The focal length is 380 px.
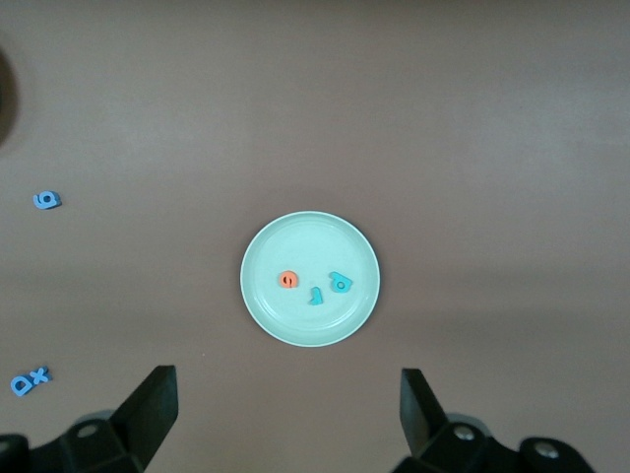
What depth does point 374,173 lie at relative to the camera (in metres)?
0.544

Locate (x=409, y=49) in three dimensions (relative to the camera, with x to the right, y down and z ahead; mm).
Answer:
(125, -258, 519)

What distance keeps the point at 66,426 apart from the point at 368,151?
0.650 metres

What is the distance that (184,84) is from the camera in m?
0.536

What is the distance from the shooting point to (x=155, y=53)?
0.532m

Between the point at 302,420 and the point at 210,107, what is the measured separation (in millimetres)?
493

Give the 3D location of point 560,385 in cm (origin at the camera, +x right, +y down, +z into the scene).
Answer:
(36.9, 22.4, 57.2)

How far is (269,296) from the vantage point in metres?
0.566

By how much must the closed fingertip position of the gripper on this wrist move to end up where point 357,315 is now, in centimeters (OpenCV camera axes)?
(6.9, 5.3, 39.0)

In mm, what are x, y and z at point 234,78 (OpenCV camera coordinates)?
(-116, -224, 532)

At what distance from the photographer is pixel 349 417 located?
593mm

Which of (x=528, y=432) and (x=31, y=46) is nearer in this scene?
(x=31, y=46)

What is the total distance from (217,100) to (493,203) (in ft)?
1.379

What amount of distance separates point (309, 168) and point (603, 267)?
0.451 metres

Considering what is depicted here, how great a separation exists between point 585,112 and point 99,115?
0.686 m

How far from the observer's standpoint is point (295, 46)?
0.524 m

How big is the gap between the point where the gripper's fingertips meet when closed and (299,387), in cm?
46.1

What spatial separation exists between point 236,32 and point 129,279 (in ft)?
1.291

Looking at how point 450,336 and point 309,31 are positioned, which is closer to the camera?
point 309,31

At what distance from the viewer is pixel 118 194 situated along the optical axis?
56.1 centimetres

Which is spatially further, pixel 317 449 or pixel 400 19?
pixel 317 449

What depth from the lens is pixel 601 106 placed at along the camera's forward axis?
20.46 inches

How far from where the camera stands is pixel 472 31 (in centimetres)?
51.3

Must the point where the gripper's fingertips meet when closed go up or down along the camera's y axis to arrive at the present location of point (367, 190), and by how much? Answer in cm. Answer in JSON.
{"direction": "up", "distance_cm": 12.8}

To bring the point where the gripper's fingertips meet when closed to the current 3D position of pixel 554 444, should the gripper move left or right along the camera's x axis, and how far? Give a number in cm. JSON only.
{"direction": "right", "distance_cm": 7.2}
